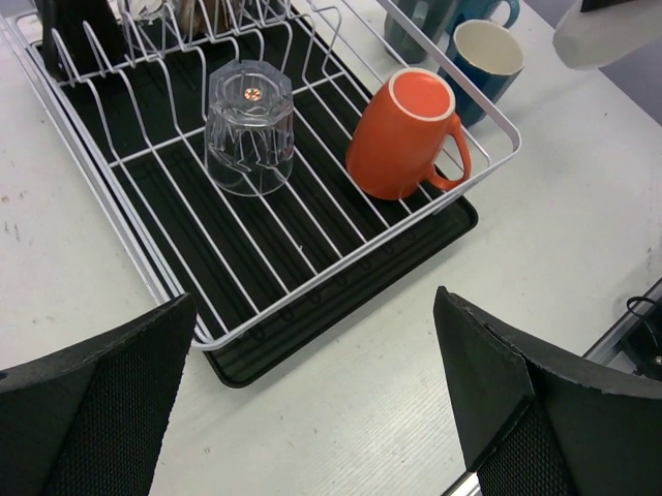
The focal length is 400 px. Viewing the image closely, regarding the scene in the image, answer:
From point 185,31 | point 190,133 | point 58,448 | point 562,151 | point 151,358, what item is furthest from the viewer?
point 562,151

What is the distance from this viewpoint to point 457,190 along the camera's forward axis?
13.88 inches

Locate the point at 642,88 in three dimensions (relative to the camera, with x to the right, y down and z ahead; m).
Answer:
(0.489, -0.261, 0.638)

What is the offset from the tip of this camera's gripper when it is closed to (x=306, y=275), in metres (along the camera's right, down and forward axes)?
(-0.021, -0.002, 0.231)

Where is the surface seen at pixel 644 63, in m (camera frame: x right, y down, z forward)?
(0.481, -0.294, 0.624)

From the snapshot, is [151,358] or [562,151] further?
[562,151]

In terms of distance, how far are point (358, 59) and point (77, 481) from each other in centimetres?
56.5

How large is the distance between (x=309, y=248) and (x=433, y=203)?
0.128 meters

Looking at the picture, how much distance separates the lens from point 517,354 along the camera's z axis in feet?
0.272

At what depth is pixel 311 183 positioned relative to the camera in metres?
0.415

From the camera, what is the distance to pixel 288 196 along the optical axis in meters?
0.406

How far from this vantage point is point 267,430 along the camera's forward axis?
1.141ft

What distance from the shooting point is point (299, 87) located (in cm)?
45.6

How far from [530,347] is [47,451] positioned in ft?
0.328

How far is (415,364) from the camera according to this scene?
393mm

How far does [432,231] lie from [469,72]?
174 mm

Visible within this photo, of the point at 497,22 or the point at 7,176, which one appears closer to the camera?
the point at 7,176

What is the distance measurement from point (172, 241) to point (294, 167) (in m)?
0.140

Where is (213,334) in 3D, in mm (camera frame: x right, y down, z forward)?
(-104, 70, 337)

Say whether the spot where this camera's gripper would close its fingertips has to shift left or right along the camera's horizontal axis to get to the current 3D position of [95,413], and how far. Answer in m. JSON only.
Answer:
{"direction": "left", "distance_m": 0.047}

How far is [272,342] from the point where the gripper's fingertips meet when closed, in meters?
0.210

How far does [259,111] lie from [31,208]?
0.862 feet

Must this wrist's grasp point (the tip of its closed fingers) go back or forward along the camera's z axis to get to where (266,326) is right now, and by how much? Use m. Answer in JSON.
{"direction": "forward", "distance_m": 0.202}

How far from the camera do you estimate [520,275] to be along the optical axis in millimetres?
455

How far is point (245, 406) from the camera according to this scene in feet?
1.155

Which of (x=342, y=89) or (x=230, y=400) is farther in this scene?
(x=342, y=89)

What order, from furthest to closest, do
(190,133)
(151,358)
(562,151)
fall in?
(562,151), (190,133), (151,358)
